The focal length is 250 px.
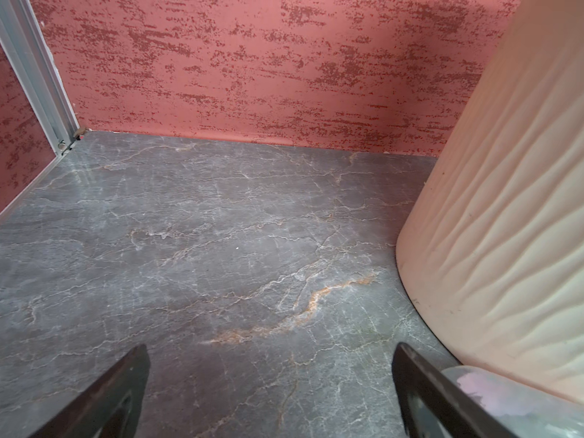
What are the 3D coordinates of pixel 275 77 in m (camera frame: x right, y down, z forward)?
(-0.028, -0.203, 0.378)

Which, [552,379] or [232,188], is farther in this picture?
[232,188]

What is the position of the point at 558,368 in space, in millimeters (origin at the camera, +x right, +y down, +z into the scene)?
(161, 85, 166)

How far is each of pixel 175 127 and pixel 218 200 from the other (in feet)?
0.648

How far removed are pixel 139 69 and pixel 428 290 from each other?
0.447 meters

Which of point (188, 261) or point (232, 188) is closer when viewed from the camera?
point (188, 261)

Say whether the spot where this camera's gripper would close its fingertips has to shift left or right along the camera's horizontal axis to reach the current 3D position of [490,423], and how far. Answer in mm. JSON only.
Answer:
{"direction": "right", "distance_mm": 58}

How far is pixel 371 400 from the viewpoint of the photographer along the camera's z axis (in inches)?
7.16

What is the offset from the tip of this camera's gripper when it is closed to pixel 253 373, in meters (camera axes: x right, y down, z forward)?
(-0.019, 0.054, 0.084)

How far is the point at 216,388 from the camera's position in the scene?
6.53 inches

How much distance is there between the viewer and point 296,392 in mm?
175

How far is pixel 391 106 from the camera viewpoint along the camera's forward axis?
436mm

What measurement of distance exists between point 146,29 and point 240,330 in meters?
0.378

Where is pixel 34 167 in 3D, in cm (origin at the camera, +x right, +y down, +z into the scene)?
(-37.4, -7.0, 32.3)

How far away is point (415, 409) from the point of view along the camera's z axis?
3.42 inches

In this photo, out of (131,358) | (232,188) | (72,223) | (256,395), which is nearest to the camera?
(131,358)

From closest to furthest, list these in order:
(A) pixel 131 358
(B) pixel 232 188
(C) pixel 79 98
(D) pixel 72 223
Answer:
(A) pixel 131 358
(D) pixel 72 223
(B) pixel 232 188
(C) pixel 79 98

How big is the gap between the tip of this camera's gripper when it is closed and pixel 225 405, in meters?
0.100

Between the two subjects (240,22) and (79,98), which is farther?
(79,98)

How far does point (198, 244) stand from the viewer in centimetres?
24.6

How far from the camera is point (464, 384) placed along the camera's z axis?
172 millimetres

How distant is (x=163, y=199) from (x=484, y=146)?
0.300 meters

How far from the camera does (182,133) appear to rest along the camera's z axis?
0.414 metres

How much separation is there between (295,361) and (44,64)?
1.553 feet

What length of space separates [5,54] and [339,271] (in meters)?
0.476

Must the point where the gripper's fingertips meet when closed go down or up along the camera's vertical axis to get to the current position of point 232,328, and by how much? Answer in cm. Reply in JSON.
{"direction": "down", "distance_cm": 3.2}

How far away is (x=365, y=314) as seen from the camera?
228 millimetres
